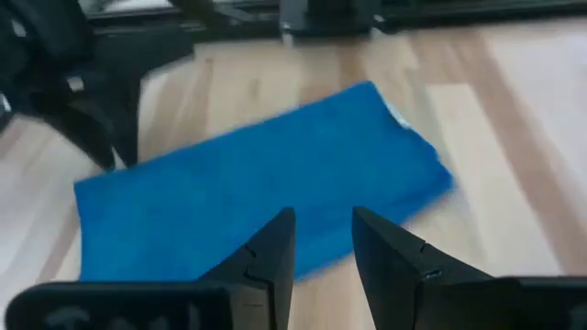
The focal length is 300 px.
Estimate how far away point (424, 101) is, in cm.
30.2
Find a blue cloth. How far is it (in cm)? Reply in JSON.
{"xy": [328, 159], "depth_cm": 26.5}
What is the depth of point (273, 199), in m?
0.242
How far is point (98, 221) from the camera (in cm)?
24.7
